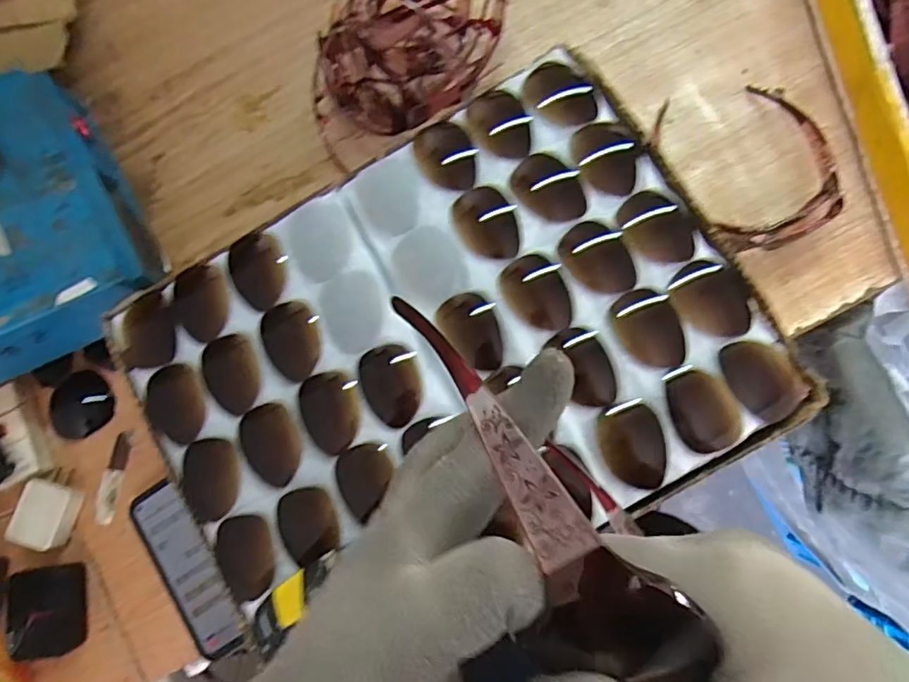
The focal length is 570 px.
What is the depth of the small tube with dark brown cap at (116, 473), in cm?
54.2
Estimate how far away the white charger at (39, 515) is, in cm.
53.1
